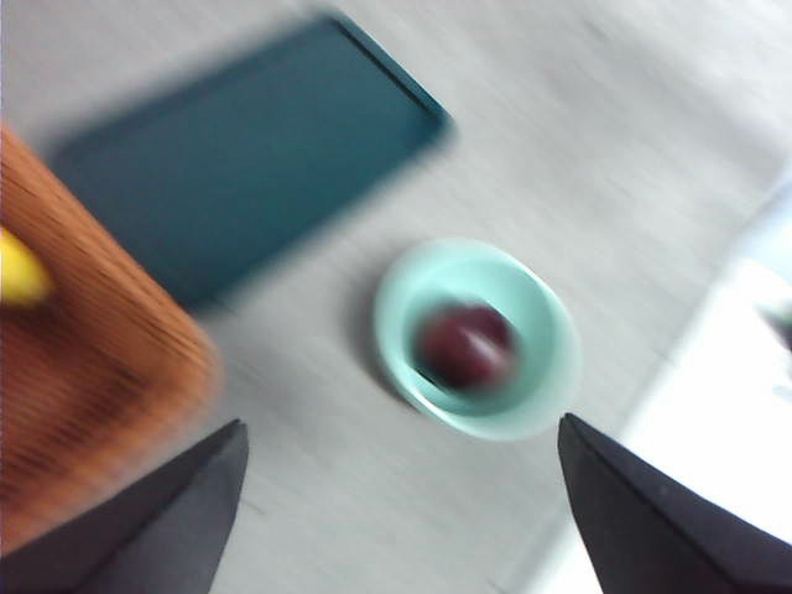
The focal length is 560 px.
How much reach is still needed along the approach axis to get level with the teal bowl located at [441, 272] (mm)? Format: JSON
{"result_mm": 257}
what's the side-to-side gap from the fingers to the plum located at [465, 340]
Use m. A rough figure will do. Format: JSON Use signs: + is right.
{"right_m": 0.04}
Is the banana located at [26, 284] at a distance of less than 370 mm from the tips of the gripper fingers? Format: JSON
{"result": true}
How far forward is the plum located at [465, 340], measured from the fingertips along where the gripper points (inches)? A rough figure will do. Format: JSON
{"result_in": 8}
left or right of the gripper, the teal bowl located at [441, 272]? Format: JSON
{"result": "right"}
